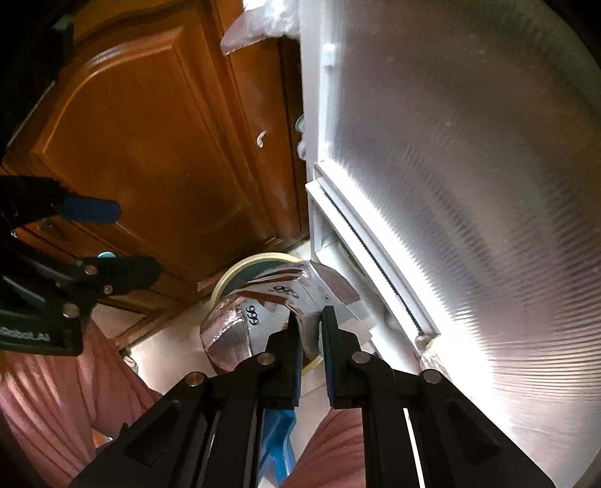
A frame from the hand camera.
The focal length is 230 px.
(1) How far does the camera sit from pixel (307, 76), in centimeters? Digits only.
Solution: 15.2
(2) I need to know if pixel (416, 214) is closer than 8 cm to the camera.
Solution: No
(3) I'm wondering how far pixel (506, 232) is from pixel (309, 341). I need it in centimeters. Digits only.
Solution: 12.0
